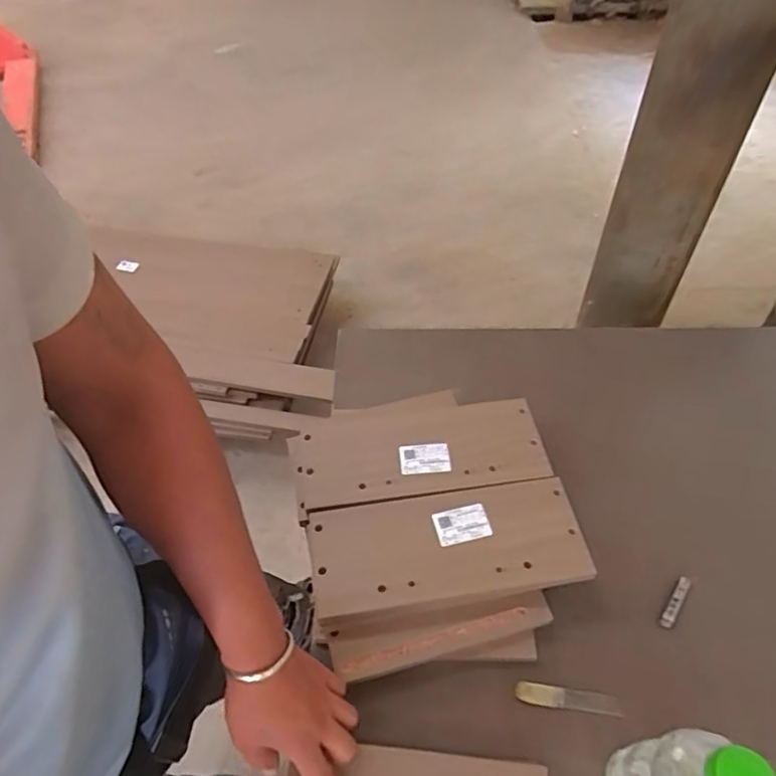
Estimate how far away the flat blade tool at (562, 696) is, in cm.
58.6
